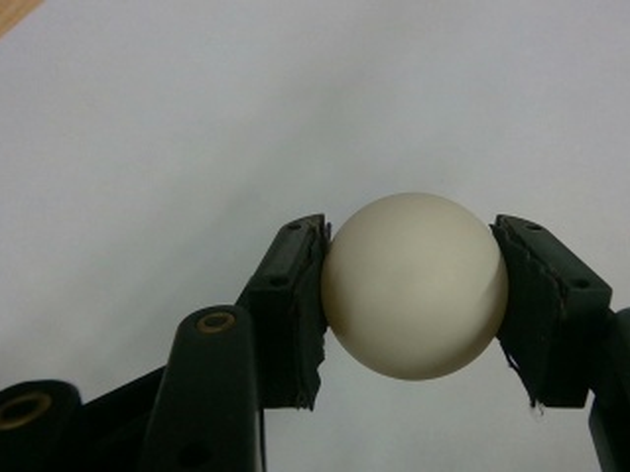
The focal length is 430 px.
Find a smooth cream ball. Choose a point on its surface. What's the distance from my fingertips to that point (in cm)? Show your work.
Where the fingertips would meet: at (406, 264), depth ≈ 11.4 cm
Smooth cream ball: at (414, 284), depth ≈ 8.3 cm
Ahead = object depth − fingertip depth = 8.3 − 11.4 = -3.1 cm
Right of the fingertips ≈ -0.1 cm
Down from the fingertips ≈ 0.2 cm
Distance = √(ahead² + right² + down²) = √((-3.1)² + (-0.1)² + 0.2²) = 3.1 cm
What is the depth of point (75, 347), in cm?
21.0
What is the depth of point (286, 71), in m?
0.241
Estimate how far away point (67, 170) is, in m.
0.226
